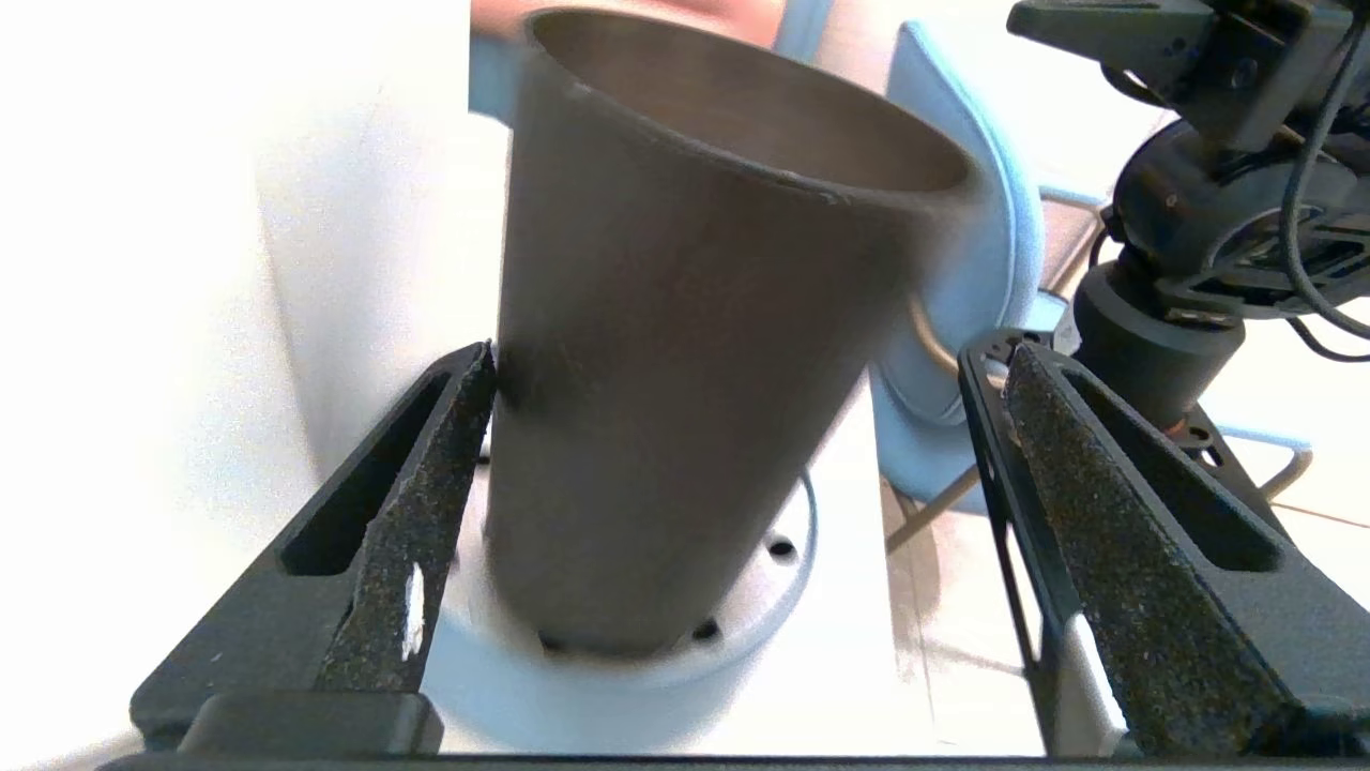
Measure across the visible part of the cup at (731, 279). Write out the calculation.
Physical span ≈ 13.0 cm
Opposite edges: (685, 636), (761, 49)
Apparent span = √((761 - 685)² + (636 - 49)²) = 592 px
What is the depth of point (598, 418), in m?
0.12
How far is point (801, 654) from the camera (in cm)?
23.2
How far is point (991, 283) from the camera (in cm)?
65.3
